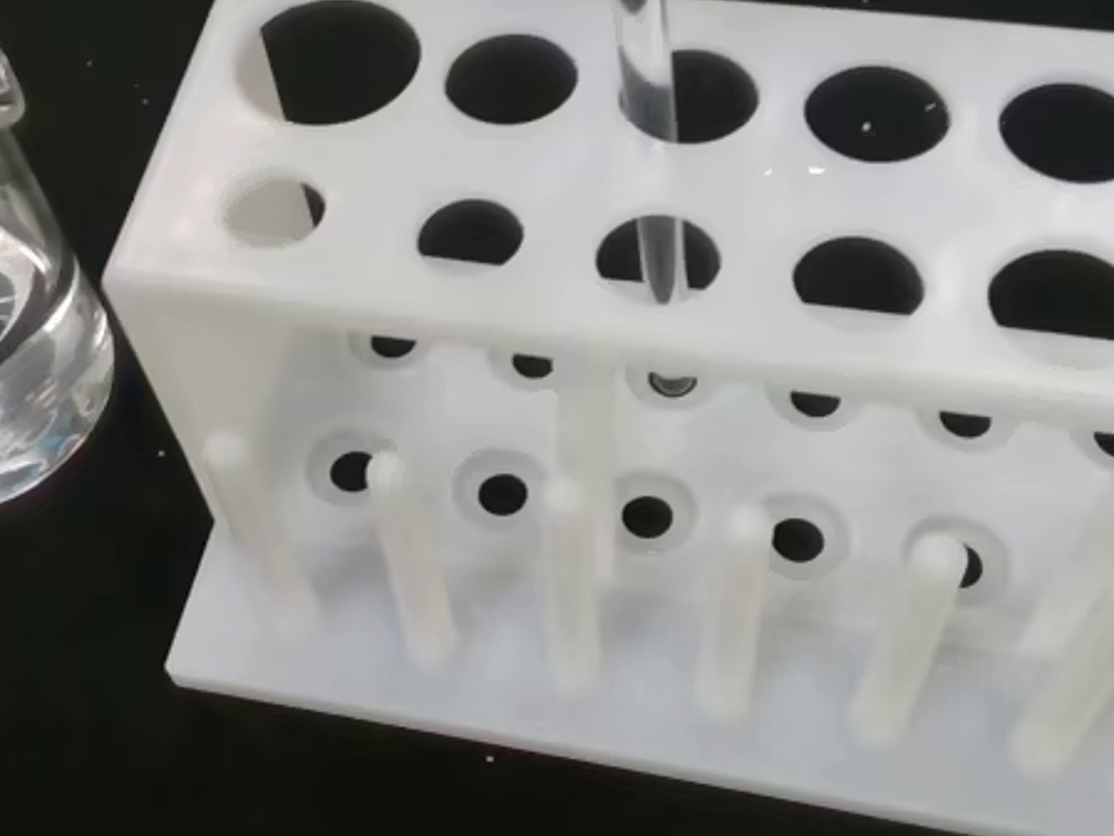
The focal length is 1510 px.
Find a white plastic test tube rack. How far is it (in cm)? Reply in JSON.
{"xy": [703, 447], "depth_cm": 29.6}
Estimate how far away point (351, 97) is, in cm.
35.1
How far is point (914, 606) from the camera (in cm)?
21.8
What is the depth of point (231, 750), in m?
0.278
